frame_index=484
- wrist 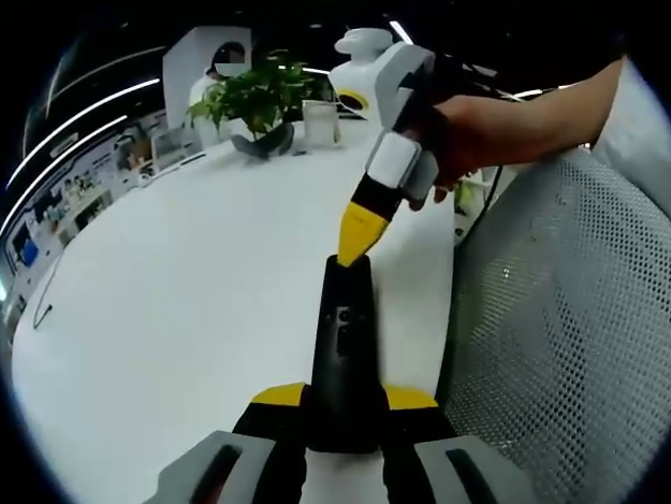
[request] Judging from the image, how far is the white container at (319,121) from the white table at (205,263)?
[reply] Estimated: 47.9cm.
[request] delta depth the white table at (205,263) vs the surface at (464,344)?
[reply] Just about 8.9cm.
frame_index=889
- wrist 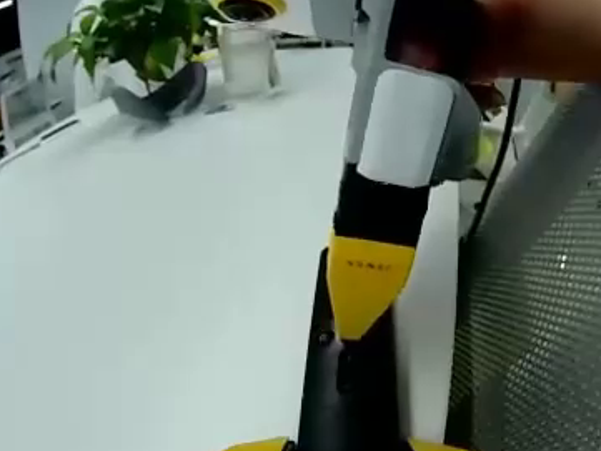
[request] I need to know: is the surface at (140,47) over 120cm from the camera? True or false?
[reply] False
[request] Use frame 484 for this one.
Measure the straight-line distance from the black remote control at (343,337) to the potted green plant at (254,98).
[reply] My estimate is 63.4cm.
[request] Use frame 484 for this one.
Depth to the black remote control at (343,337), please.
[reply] Close to 12.2cm.
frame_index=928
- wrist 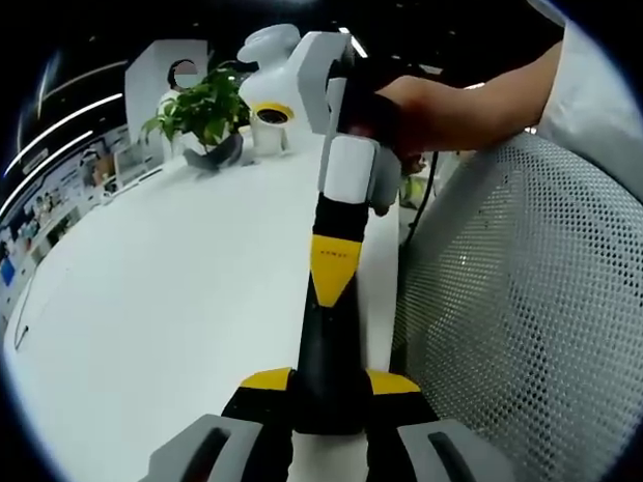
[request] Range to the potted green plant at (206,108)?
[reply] 46.4cm.
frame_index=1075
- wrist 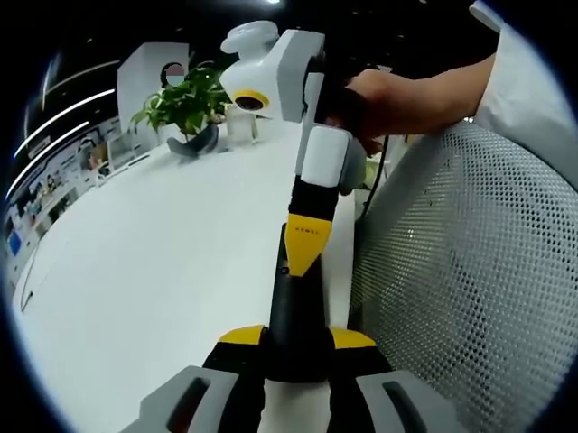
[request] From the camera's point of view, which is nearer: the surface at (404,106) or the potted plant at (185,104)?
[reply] It's the surface at (404,106).
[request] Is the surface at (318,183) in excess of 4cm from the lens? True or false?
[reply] True
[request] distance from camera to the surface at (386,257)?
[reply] It's roughly 15.0cm from the lens.
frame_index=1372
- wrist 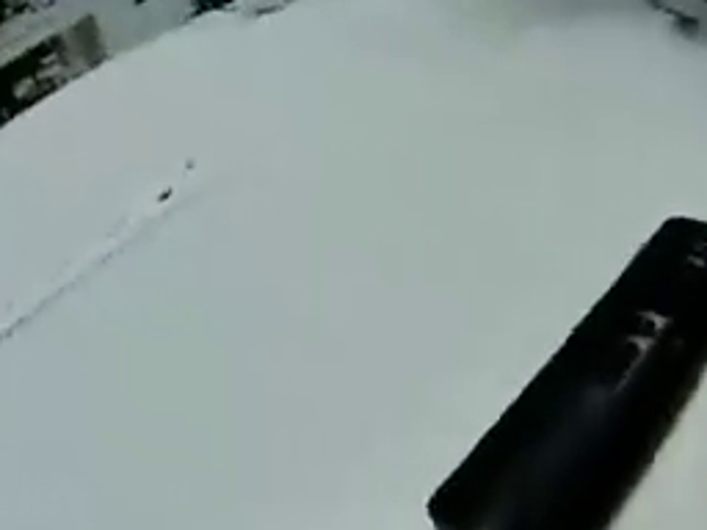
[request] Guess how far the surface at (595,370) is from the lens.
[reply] That's 15.7cm.
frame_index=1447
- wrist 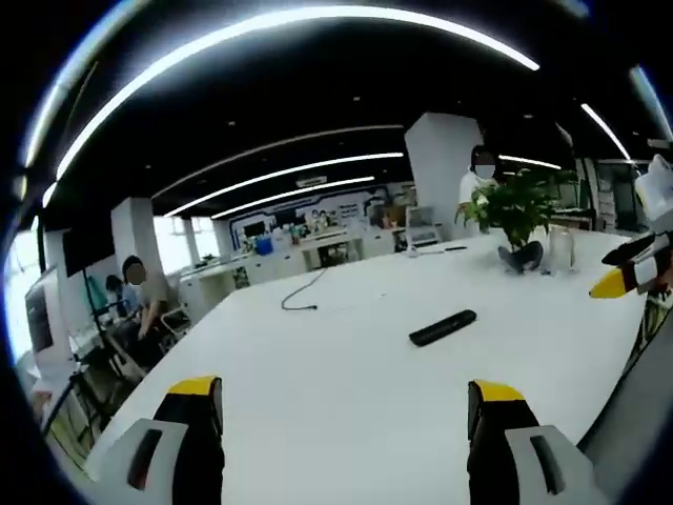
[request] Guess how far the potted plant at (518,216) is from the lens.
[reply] Somewhere near 55.3cm.
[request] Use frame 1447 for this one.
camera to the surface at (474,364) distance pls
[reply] 27.9cm, roughly.
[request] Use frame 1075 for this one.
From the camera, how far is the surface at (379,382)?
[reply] 4.9cm from the camera.
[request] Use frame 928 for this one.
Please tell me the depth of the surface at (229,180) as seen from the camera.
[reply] It's 43.8cm away.
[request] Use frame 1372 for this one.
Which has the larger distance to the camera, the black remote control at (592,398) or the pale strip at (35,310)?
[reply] The pale strip, it's more distant.
